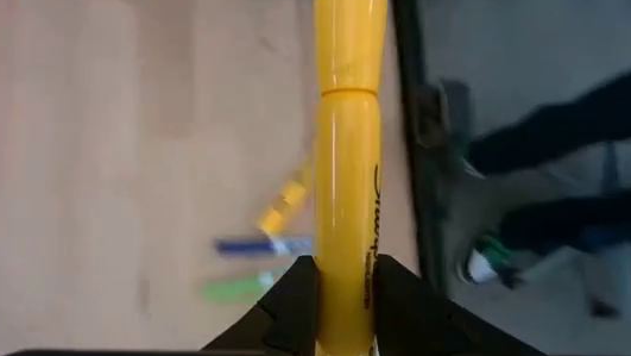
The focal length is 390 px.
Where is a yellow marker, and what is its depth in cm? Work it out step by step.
Location: (348, 8)
Edge pixels: (316, 203), (379, 203)
Size in pixels = 379 - 316 = 63 px
True size ≈ 1.5 cm
Depth = focal length × true size / size in pixels = 390 × 1.5 / 63 = 9.3 cm
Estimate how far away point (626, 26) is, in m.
1.53
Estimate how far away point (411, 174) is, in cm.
36.2
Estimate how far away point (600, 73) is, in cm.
147.3
